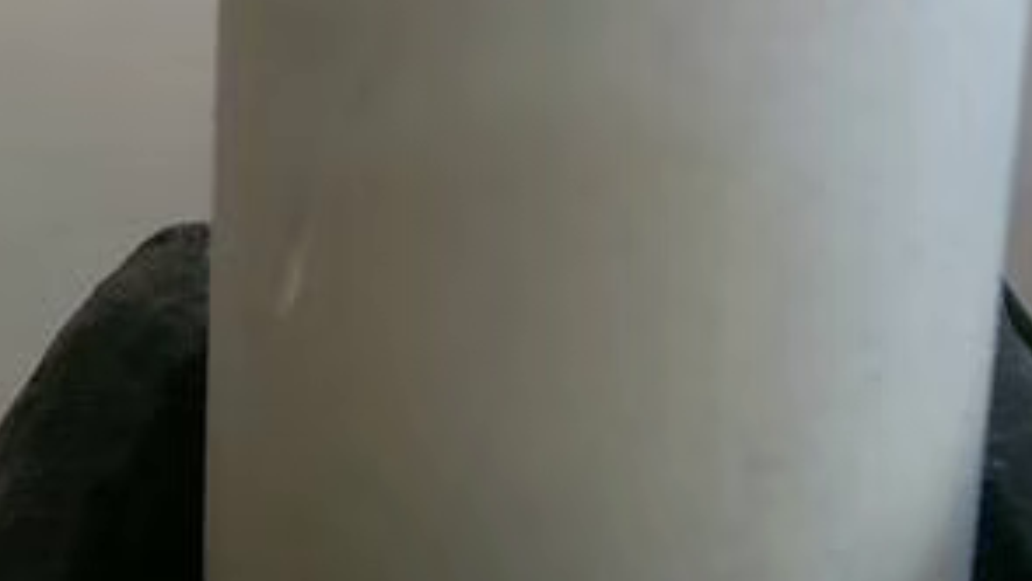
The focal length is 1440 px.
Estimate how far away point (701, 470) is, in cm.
5.5
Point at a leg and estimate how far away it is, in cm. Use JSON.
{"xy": [641, 176], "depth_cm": 5.4}
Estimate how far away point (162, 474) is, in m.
0.07
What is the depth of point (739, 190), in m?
0.06
